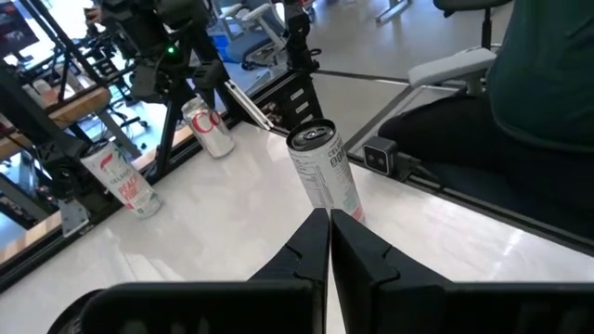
Where along the depth axis is pixel (x=456, y=259), counting from the camera? No need to be exact.
13 inches

If I'm looking through this camera, how far away is pixel (x=474, y=37)? No need to be exact.
99 inches

From this vantage point, how far off is pixel (x=512, y=216)? No need to be exact.
14 inches

please estimate depth for pixel (x=437, y=191)
No need to be exact.
16 inches

What's the depth to pixel (x=366, y=216)? No need to be exact.
17 inches

Distance to pixel (x=375, y=66) exceeds distance to pixel (x=36, y=135) by how much? No need to be exact.
86 inches

Pixel (x=512, y=216) to pixel (x=375, y=66), how far? No need to be exact.
102 inches

